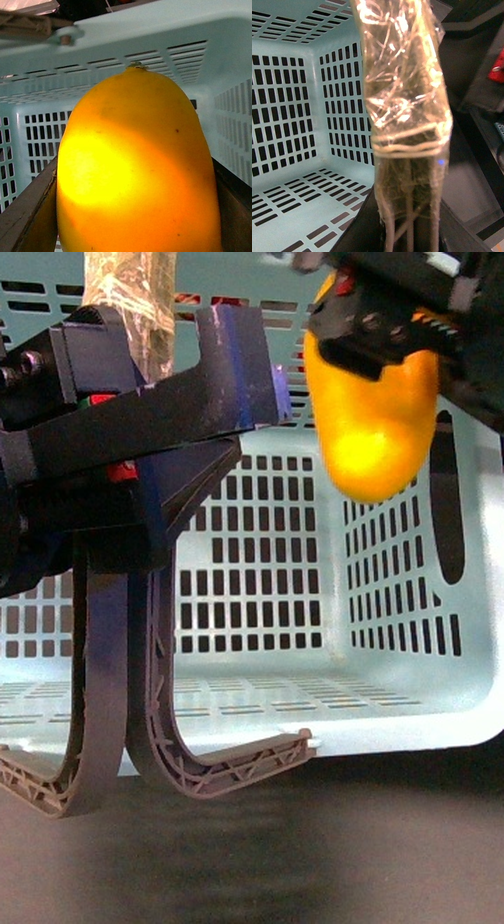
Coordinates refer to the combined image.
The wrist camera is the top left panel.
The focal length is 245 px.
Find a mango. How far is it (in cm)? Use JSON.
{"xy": [137, 160], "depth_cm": 6.9}
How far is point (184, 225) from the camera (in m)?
0.068
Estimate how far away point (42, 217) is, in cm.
7.5
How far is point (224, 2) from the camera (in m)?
0.121
